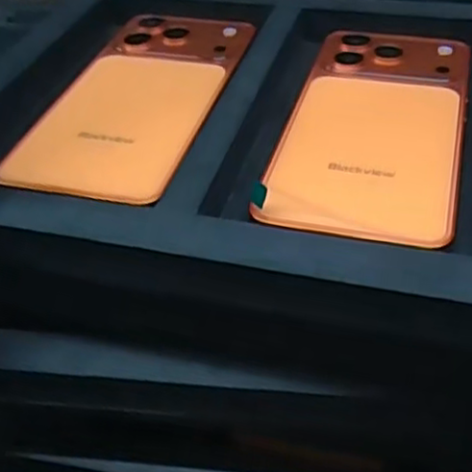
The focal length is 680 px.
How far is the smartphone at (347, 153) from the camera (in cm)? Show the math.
Edges: (369, 32), (349, 238)
Actual size across the line of sight ≈ 9.1 cm
Apparent size = √((369 − 349)² + (238 − 32)²) = 207 px
Depth = focal length × actual size ÷ apparent size = 680 × 9.1 ÷ 207 = 29.9 cm
